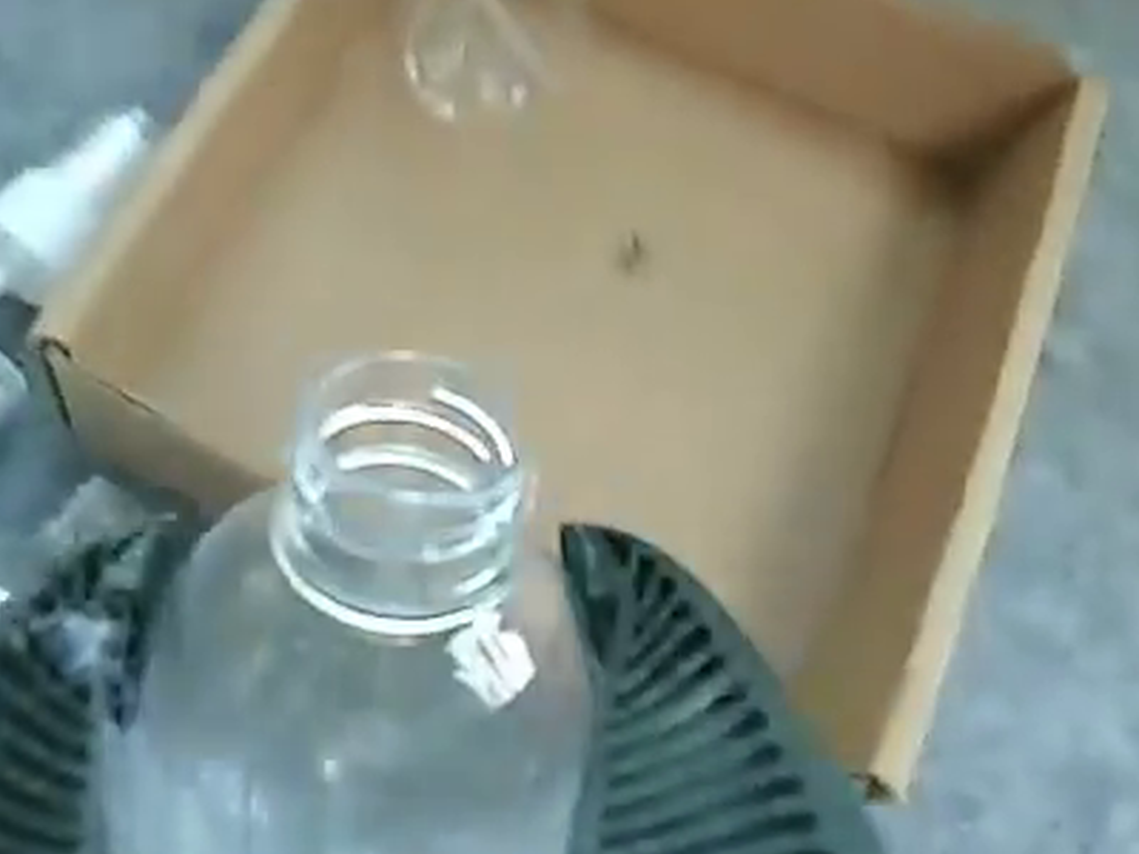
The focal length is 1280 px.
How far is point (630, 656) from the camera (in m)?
0.104
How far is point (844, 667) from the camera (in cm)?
22.1
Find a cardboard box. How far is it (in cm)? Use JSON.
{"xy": [753, 269], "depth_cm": 27.7}
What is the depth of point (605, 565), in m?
0.116
